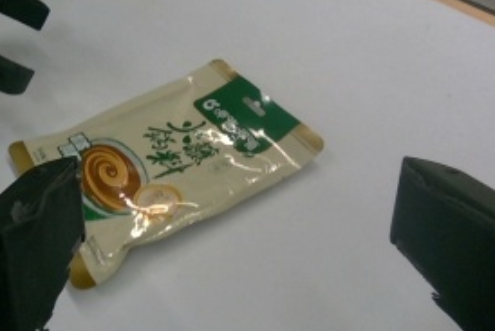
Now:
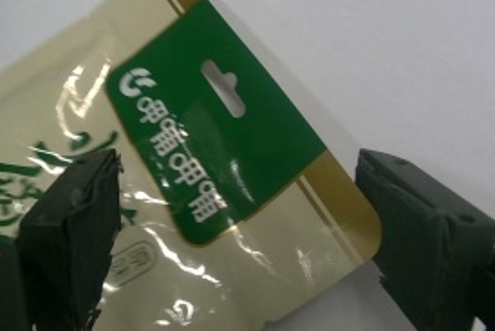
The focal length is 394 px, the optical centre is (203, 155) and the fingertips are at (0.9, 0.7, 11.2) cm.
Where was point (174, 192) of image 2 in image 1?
[237, 141]
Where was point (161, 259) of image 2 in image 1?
[234, 164]
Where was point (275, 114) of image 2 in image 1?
[278, 114]
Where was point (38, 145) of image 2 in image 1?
[167, 123]
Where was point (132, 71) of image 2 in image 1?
[208, 100]
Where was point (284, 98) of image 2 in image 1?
[282, 109]
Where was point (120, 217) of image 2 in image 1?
[212, 151]
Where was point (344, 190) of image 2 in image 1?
[310, 134]
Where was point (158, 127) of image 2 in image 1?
[225, 119]
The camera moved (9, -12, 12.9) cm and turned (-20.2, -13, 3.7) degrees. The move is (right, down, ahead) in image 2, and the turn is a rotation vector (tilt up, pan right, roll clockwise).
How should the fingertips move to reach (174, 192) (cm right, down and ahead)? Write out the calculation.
Same point in image 1: (237, 141)
Lens distortion: small
With the camera's turn undone = (237, 141) rotated by (20.2, 13, -3.7) degrees = (332, -17)
Parallax in y = -17 - 192 = -209 px
Pixels from centre = -17 - 155 = -172 px
Depth = (focal length * move down - pixels from centre * move ahead) / parallax = (394 * (-12) - (-172) * 12.9) / (-209) = (-4728 - (-2218.8)) / (-209) = -2509.2 / (-209) = 12.0 cm
Right of the camera = (x - centre x) * depth / focal length = (174 - 203) * 12.0 / 394 = -0.9 cm
Down from the camera = (y - centre y) * depth / focal length = (192 - 155) * 12.0 / 394 = 1.1 cm
From the fingertips = (right, down, depth) - fingertips = (-0.9, 1.1, 12.0) - (0.9, 0.7, 11.2) = (-1.8, 0.4, 0.8) cm
If I closed now, would that point be between the fingertips? maybe
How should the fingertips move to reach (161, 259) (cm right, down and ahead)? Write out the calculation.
Same point in image 1: (234, 164)
Lens distortion: small
With the camera's turn undone = (234, 164) rotated by (20.2, 13, -3.7) degrees = (329, 11)
Parallax in y = 11 - 259 = -248 px
Pixels from centre = 11 - 155 = -144 px
Depth = (focal length * move down - pixels from centre * move ahead) / parallax = (394 * (-12) - (-144) * 12.9) / (-248) = (-4728 - (-1857.6)) / (-248) = -2870.4 / (-248) = 11.6 cm
Right of the camera = (x - centre x) * depth / focal length = (161 - 203) * 11.6 / 394 = -1.2 cm
Down from the camera = (y - centre y) * depth / focal length = (259 - 155) * 11.6 / 394 = 3.1 cm
From the fingertips = (right, down, depth) - fingertips = (-1.2, 3.1, 11.6) - (0.9, 0.7, 11.2) = (-2.1, 2.4, 0.4) cm
If I closed now, would that point be between the fingertips? no
